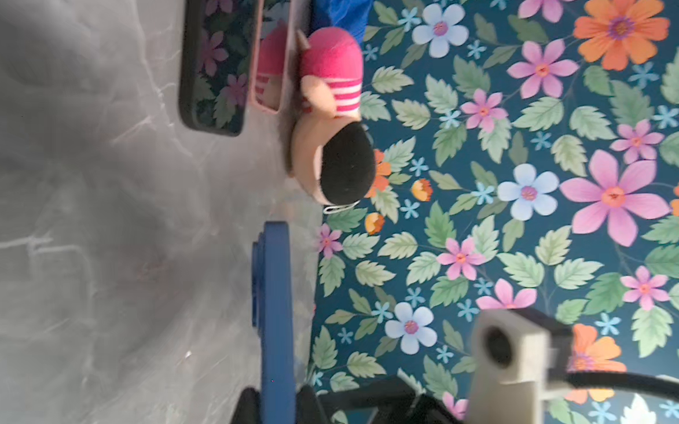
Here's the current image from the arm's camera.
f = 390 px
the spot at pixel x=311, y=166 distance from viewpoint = 39.1 centimetres
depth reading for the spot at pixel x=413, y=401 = 25.2 centimetres
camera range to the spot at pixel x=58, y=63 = 12.2 centimetres
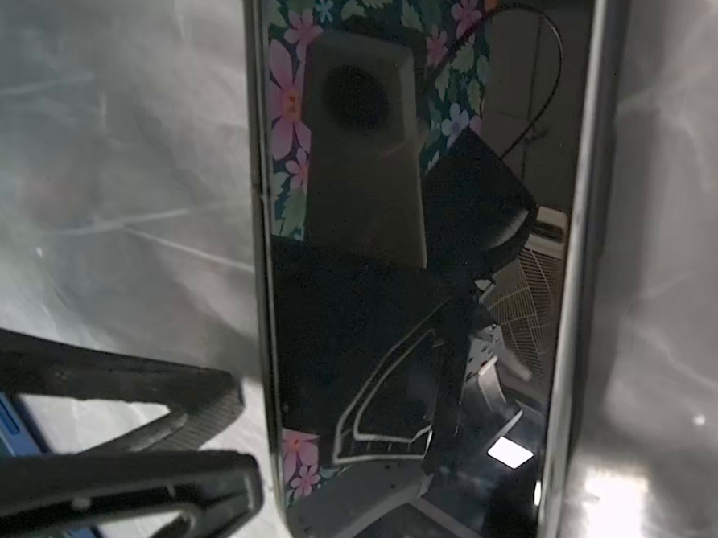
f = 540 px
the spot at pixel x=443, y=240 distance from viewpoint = 10.4 centimetres
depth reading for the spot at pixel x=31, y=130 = 18.7 centimetres
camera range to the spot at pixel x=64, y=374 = 14.7 centimetres
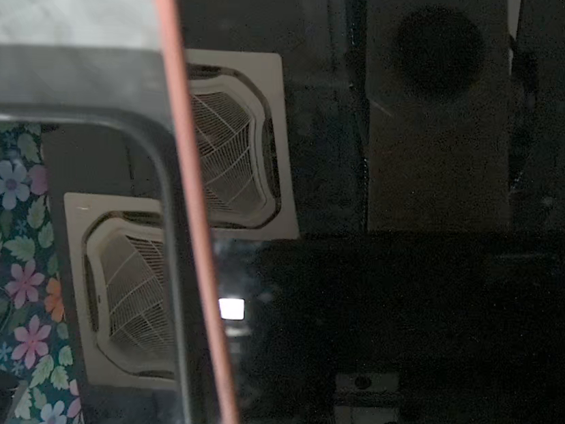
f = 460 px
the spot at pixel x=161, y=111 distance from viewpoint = 10.8 centimetres
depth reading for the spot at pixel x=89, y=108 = 11.0 centimetres
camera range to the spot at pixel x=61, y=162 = 11.3 centimetres
